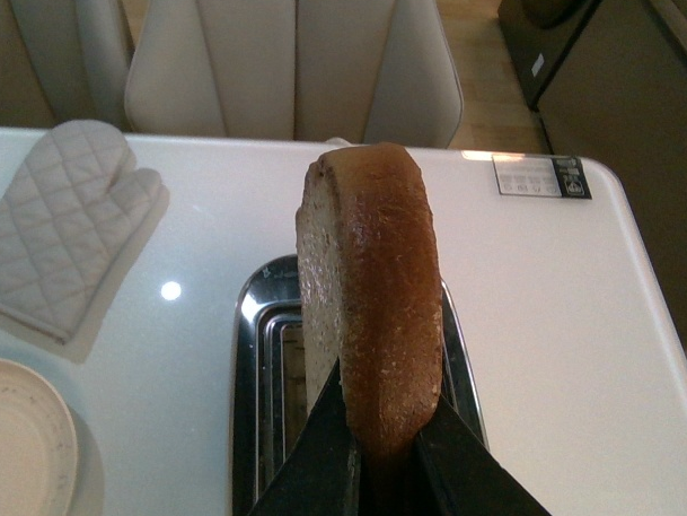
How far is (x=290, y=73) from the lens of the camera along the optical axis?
0.71 meters

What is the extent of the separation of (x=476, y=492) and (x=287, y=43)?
72.4 cm

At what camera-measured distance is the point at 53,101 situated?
77.9 centimetres

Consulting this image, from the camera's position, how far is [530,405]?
48.1 cm

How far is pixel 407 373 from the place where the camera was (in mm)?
72

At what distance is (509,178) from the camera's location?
625 millimetres

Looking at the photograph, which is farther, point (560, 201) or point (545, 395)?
point (560, 201)

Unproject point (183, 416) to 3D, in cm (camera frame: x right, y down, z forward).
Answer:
(-15.7, 15.5, 43.5)

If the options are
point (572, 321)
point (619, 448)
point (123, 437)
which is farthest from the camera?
point (572, 321)

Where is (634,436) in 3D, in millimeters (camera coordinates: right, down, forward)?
(309, 190, 476)

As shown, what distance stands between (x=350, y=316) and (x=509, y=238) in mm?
552

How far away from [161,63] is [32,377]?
16.89 inches

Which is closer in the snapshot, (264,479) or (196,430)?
(264,479)

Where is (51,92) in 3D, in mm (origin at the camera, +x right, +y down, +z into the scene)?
(-507, -288, 766)

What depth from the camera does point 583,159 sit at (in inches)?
25.99

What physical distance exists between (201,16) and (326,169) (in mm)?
650

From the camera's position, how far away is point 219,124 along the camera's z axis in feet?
2.36

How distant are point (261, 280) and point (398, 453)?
246 millimetres

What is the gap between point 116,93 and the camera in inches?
25.60

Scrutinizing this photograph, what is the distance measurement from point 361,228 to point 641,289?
0.62 m

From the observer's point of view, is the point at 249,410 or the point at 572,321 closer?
the point at 249,410

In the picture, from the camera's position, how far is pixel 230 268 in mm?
519

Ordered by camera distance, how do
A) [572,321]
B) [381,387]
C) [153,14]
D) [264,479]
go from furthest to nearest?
[153,14] → [572,321] → [264,479] → [381,387]
